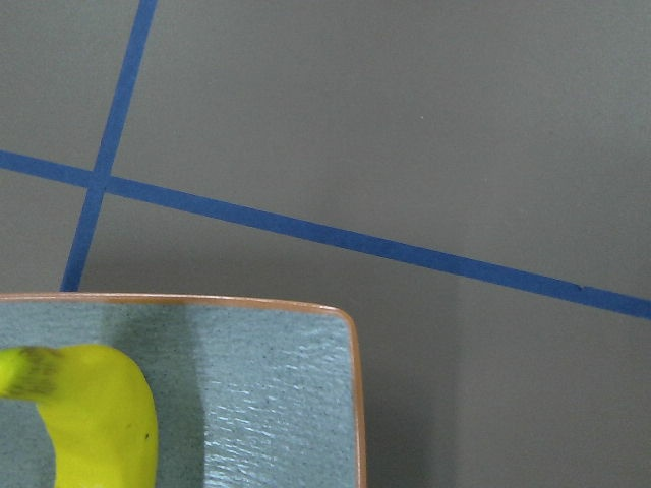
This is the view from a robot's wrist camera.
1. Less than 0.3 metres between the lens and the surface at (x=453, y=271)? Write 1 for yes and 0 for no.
1
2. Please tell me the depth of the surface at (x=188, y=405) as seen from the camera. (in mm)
220 millimetres, roughly.
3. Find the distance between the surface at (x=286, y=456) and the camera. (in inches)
Roughly 8.1 inches from the viewpoint.
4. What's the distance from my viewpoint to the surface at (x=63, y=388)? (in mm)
Somewhere near 167 millimetres.
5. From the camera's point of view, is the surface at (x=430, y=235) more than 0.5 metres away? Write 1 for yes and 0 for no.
0
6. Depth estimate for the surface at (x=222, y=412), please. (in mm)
Maybe 216 millimetres.
